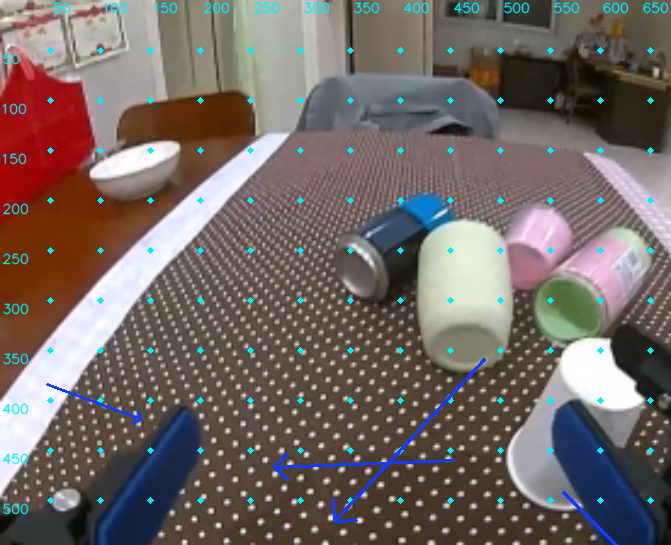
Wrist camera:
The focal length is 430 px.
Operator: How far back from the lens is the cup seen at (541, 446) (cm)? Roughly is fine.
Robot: 20
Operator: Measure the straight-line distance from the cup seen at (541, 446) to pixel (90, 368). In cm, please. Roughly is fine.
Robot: 35
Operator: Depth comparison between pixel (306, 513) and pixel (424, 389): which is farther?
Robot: pixel (424, 389)
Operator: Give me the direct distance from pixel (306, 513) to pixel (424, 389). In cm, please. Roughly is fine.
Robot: 12
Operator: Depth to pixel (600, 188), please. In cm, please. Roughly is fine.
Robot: 58
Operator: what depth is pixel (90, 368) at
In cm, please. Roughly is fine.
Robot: 33
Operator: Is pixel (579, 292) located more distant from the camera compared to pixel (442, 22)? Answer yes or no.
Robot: no
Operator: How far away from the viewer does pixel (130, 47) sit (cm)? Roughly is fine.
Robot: 126
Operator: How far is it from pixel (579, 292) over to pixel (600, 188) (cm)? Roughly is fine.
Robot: 40
